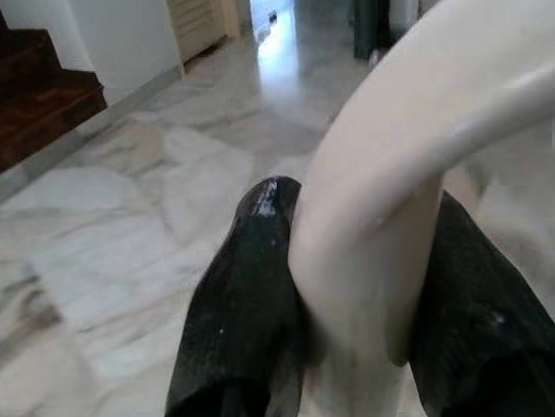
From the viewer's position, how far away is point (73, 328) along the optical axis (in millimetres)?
1024

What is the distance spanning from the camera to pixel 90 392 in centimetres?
90.5

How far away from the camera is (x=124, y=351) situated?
965 mm

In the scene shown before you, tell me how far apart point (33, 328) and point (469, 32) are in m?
1.20

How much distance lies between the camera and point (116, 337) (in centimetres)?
99.3

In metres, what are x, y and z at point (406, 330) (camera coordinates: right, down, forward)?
(0.021, 0.020, 0.065)

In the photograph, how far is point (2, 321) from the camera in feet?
3.49

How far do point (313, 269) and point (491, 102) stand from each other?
3.6cm

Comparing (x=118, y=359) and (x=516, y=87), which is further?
(x=118, y=359)

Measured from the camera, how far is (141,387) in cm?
90.1

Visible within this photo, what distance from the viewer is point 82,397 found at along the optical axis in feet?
2.95

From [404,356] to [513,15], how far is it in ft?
0.19

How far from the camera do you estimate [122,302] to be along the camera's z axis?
107.0cm

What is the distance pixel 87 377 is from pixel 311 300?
103.1 cm

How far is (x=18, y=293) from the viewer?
3.716ft

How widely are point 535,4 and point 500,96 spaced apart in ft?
0.05

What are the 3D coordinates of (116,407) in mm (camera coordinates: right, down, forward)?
(-335, 415, 877)

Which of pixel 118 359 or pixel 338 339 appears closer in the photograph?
pixel 338 339

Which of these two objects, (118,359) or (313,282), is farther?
(118,359)

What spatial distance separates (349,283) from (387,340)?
0.052 feet

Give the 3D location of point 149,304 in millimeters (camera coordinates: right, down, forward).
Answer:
(-324, 242, 1056)
